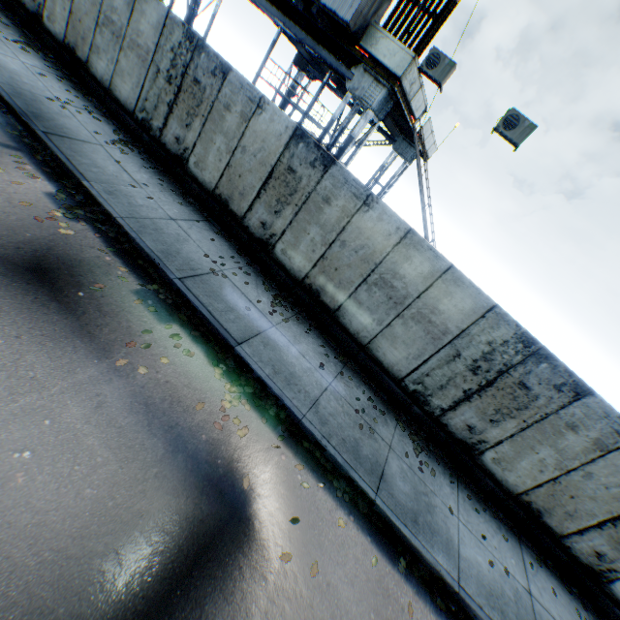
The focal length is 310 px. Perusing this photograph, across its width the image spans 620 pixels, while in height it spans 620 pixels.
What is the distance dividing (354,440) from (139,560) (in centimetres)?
395

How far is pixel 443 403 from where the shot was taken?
7.54 m

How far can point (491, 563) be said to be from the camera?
19.8 feet

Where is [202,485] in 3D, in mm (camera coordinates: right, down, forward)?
(-1396, 2293, 4043)

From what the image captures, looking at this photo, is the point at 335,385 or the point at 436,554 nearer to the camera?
the point at 436,554

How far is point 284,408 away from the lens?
18.8ft

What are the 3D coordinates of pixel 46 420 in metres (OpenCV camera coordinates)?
(-2.98, 1.26, 3.52)

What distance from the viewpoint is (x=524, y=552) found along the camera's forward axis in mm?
7000

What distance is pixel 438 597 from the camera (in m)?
5.04

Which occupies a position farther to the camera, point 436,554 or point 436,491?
point 436,491

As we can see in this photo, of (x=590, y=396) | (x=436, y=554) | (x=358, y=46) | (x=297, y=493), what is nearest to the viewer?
(x=297, y=493)

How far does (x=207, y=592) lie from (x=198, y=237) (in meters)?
6.89

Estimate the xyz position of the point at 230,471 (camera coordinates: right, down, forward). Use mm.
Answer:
(-1133, 2287, 4395)

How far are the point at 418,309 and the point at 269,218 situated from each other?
4491 mm

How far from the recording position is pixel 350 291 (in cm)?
786

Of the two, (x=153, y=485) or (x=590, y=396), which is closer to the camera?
(x=153, y=485)

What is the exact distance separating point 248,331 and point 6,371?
144 inches

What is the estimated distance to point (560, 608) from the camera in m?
6.39

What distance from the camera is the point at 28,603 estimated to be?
2.58m

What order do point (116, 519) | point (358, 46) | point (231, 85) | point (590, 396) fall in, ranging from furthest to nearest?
point (358, 46), point (231, 85), point (590, 396), point (116, 519)

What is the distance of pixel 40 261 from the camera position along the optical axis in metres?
4.89

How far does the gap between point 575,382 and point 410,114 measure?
12.4 metres

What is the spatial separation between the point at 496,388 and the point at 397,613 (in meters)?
4.65
